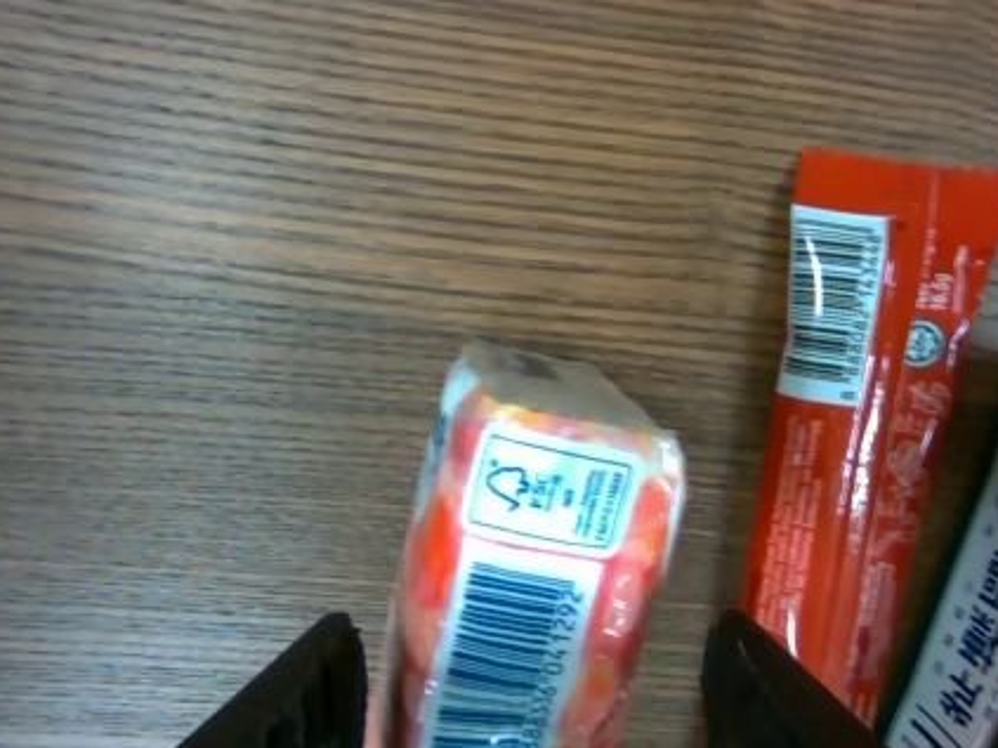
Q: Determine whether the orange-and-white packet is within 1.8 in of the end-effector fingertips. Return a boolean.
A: true
